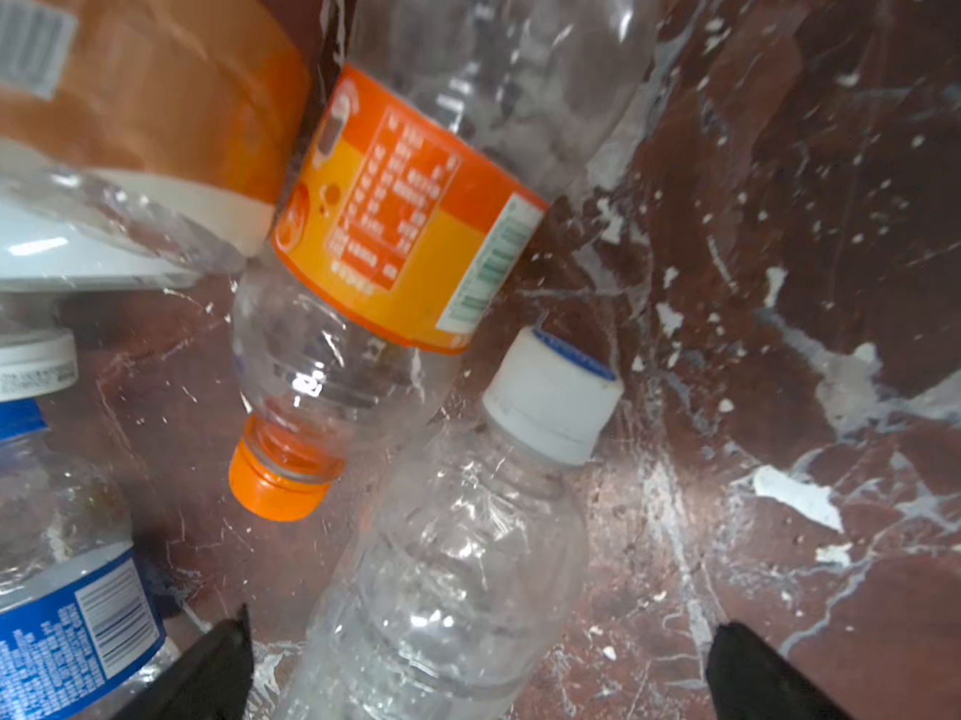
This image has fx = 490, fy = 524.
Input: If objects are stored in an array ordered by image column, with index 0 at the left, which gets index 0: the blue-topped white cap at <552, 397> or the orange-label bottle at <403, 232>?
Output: the orange-label bottle
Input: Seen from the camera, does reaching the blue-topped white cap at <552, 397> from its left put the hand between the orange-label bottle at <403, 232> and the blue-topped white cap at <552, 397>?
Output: yes
